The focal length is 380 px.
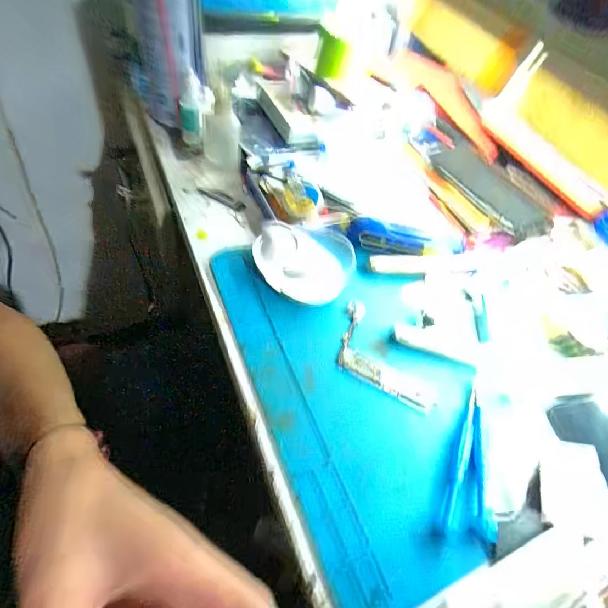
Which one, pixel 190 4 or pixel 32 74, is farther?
pixel 32 74

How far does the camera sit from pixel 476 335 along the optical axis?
0.347m

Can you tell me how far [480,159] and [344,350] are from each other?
312mm

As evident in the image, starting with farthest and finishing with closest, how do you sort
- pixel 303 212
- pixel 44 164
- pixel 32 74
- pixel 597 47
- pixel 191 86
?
pixel 44 164 → pixel 32 74 → pixel 191 86 → pixel 303 212 → pixel 597 47

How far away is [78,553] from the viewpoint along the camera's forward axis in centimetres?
17.4

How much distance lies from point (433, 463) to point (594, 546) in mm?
103

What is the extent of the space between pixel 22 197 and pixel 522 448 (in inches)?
34.59

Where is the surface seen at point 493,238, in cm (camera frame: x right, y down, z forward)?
(19.8, -6.9, 39.6)

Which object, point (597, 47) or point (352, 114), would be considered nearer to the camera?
point (597, 47)

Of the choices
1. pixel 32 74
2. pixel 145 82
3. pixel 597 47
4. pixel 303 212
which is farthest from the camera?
pixel 32 74

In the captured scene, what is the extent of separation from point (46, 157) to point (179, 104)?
0.479 m

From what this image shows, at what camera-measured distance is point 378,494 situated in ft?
0.837

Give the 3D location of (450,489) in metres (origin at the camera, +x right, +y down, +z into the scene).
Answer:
(0.100, 0.127, 0.259)

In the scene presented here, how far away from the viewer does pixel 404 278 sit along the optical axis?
1.236 ft

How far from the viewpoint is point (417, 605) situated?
0.725 feet

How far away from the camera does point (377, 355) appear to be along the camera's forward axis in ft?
1.045

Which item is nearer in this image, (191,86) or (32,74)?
(191,86)

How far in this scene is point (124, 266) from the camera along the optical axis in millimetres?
915

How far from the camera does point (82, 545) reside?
0.176 meters

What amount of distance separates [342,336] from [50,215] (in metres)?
0.794

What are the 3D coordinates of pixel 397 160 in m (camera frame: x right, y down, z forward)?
(0.119, -0.183, 0.483)

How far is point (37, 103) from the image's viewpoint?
0.680 m

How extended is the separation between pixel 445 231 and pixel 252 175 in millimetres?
226
